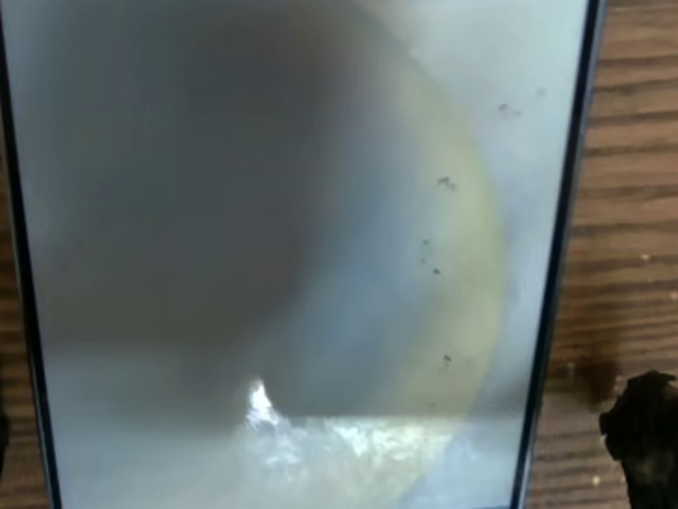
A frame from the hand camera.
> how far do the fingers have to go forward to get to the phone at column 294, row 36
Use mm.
6
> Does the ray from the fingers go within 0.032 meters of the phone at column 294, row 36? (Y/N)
N
